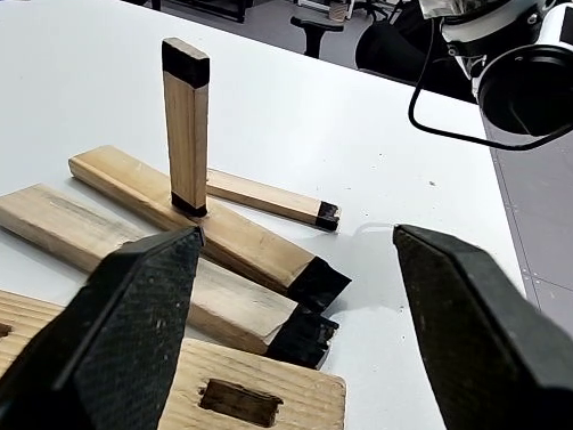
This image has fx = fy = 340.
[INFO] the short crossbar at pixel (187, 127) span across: 1 in.
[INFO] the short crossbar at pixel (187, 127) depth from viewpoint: 8 in.
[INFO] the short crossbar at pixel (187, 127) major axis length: 4 in.
